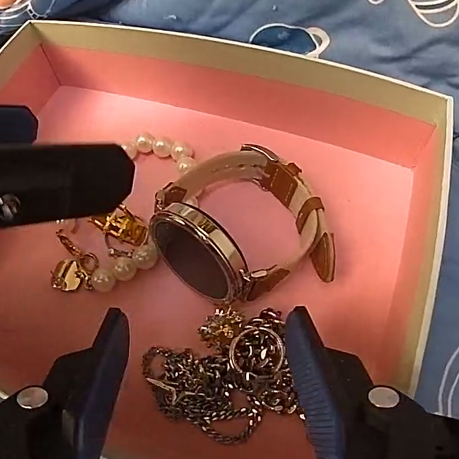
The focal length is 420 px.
> distance the box @ (367,138) and the watch @ (192,243)
Roughly is fine. Don't use digits.
Nine centimetres
> How wide is the watch @ (192,243), so I know how far to open the claw? Roughly is fine. Don't use digits.
Six centimetres
> Tell me how far into the scene the box @ (367,138) sits, measured from the camera. Roughly is fine. Don't use digits.
Seventeen centimetres
